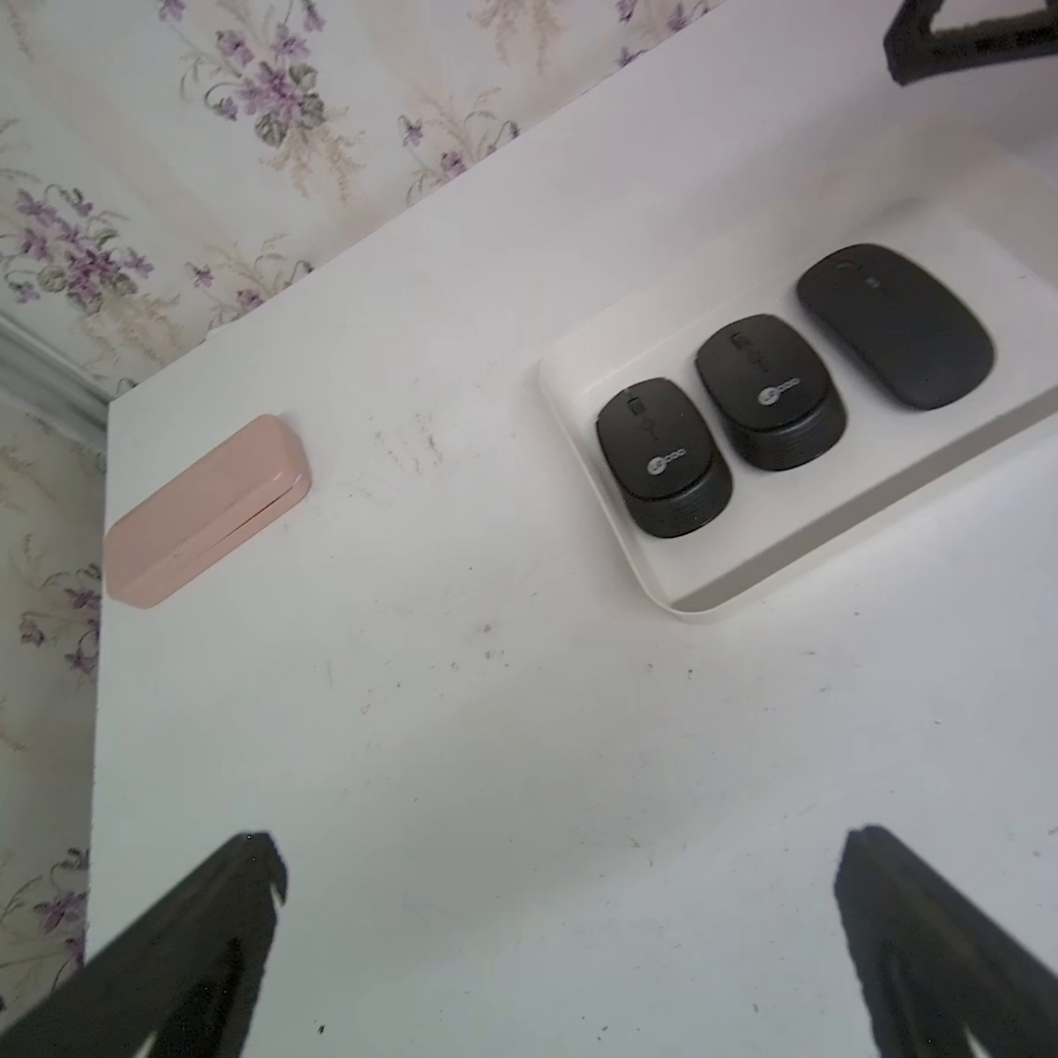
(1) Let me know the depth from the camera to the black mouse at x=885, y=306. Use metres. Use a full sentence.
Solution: The depth of the black mouse at x=885, y=306 is 0.316 metres.
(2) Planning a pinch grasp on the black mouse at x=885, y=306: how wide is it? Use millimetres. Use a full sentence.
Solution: The real-world width of the black mouse at x=885, y=306 is close to 59 millimetres.
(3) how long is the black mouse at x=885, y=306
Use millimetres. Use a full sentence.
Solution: End to end, the black mouse at x=885, y=306 spans about 106 millimetres.
